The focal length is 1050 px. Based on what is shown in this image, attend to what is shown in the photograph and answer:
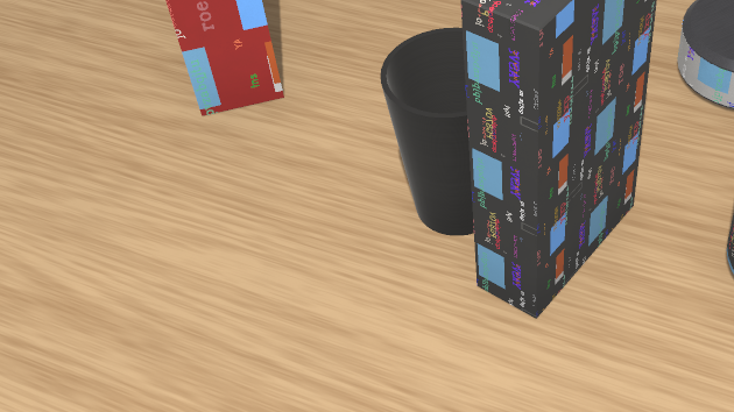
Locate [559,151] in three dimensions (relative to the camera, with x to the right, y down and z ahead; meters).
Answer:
(0.084, -0.023, 0.452)

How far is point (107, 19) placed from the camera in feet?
2.412

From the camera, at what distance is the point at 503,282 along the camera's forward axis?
51.8cm

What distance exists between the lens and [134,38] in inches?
28.19

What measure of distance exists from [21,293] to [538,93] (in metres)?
0.315

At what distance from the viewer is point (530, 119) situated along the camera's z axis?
0.424 meters

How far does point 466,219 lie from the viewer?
552 mm

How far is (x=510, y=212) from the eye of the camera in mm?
475

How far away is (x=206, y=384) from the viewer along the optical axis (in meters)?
0.516

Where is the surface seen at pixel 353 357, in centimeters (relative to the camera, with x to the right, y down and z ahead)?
(-0.7, 7.5, 51.7)

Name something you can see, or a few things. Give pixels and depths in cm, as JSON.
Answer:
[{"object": "box", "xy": [556, 105], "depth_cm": 42.8}]

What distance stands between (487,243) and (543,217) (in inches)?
1.72

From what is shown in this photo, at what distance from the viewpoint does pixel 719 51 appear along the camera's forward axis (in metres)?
0.587
